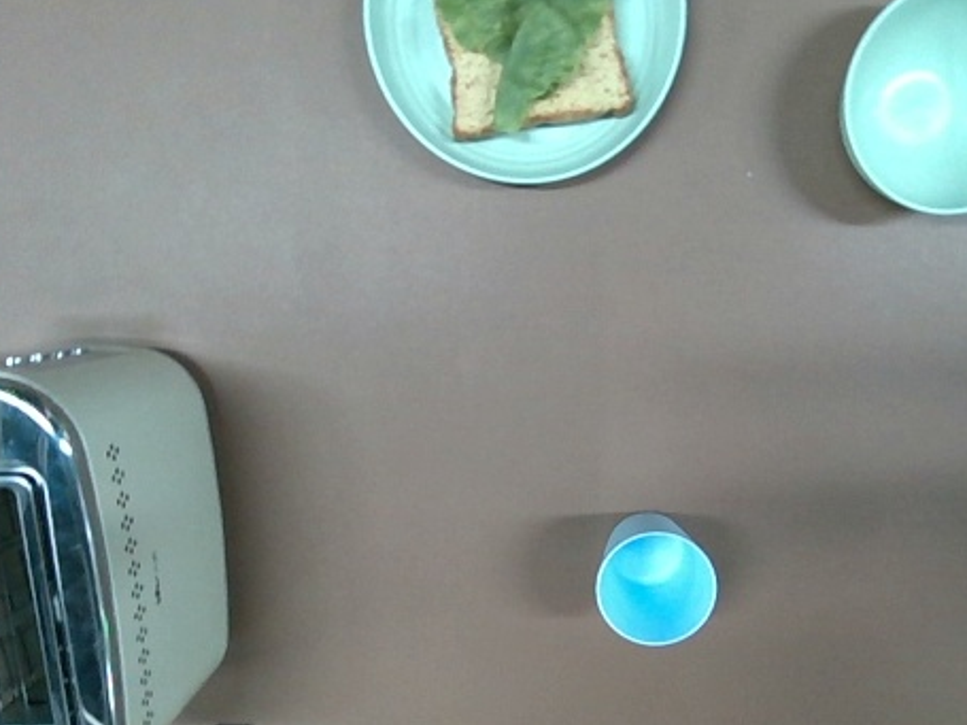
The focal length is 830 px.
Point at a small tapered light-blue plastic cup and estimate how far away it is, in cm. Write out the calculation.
Position in the image: (657, 579)
Edges: (610, 625), (693, 542)
Apparent size = √((693 − 610)² + (625 − 542)²) = 117 px
True size ≈ 8.3 cm
Distance = focal length × true size / apparent size = 830 × 8.3 / 117 = 58.9 cm
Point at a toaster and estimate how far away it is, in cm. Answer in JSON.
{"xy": [52, 473], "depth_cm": 41.0}
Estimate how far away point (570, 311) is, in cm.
56.8
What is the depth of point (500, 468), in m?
0.592
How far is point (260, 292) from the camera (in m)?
0.563
